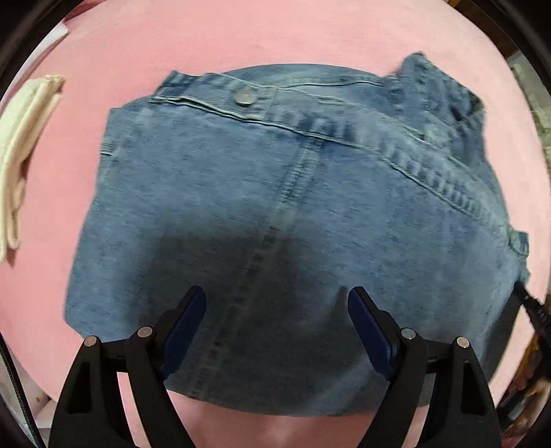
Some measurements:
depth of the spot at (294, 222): 14.8cm
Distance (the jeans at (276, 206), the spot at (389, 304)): 11.6cm
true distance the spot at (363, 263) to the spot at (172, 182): 15.6cm
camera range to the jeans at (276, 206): 14.9cm
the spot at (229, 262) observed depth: 14.4cm
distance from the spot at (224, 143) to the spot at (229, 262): 9.1cm
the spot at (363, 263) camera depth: 14.9cm
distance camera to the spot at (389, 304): 14.4cm
